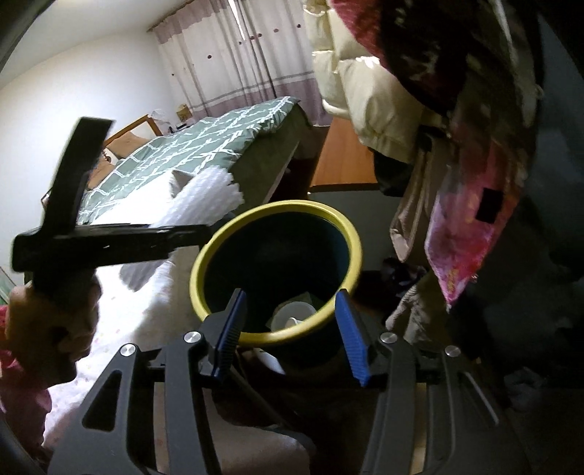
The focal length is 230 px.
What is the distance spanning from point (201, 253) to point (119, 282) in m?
0.140

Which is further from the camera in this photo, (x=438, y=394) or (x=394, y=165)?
(x=394, y=165)

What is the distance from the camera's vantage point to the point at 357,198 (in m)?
0.599

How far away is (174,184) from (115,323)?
0.327 m

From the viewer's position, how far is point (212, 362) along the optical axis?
0.065 m

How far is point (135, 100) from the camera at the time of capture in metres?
2.118

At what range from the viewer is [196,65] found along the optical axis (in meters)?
2.286

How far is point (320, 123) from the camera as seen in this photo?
259.1cm

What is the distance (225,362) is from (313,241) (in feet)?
1.015

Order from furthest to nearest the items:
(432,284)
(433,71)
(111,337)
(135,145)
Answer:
(135,145)
(432,284)
(111,337)
(433,71)

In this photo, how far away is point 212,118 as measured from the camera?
211.2 cm

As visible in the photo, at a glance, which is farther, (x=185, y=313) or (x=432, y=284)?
(x=432, y=284)

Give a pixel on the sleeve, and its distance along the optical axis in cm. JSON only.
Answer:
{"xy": [208, 201], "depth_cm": 20.1}

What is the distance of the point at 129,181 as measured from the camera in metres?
1.454

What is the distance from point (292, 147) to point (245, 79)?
168.6cm

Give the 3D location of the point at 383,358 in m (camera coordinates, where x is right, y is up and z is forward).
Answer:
(0.034, -0.043, 0.067)

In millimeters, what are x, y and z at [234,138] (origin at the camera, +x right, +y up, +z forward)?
(-299, 546, 1108)

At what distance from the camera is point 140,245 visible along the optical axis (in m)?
0.121
